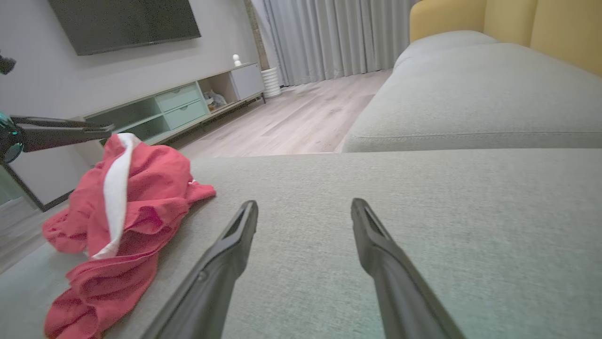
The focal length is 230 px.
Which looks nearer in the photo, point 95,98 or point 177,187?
point 177,187

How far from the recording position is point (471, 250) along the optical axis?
155 mm

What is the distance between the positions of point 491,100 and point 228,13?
3.300 metres

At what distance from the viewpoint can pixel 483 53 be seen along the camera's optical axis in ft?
2.716

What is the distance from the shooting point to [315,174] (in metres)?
0.307

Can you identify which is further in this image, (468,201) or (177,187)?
(177,187)

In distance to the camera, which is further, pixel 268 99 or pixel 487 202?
pixel 268 99

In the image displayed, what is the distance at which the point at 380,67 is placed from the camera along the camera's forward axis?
10.191 ft

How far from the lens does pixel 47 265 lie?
0.947ft

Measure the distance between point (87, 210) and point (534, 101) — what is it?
687 millimetres

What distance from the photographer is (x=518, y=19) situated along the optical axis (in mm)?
1058

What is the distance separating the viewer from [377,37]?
2940 mm

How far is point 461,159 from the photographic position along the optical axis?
270 mm

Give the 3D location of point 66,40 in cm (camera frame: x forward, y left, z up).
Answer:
(150.7, 163.9, 102.9)

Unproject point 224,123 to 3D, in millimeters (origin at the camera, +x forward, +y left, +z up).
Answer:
(2566, 859, 721)

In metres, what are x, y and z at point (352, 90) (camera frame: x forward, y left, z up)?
(2.447, -0.534, 1.033)

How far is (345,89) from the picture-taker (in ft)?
8.400

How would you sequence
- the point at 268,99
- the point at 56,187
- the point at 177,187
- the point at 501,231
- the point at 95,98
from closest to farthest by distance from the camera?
the point at 501,231 → the point at 177,187 → the point at 56,187 → the point at 95,98 → the point at 268,99

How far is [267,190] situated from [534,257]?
9.77 inches

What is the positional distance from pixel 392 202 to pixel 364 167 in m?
0.089

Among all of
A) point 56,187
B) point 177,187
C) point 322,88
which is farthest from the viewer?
point 322,88

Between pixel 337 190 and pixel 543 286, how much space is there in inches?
6.79

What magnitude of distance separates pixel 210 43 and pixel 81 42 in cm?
133.8
